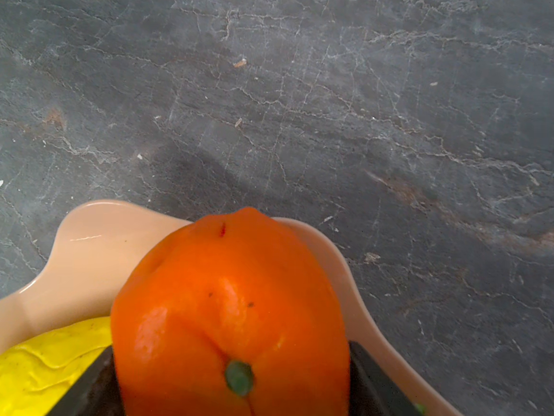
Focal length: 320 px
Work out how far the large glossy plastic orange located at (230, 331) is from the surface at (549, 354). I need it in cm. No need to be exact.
19
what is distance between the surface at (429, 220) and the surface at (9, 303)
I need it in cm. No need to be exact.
23
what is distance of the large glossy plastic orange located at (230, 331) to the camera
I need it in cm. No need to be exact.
8
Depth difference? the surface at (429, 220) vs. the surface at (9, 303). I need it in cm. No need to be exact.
5
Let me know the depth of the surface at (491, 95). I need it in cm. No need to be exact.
21
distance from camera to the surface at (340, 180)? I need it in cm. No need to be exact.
20
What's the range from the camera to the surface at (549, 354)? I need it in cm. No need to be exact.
19
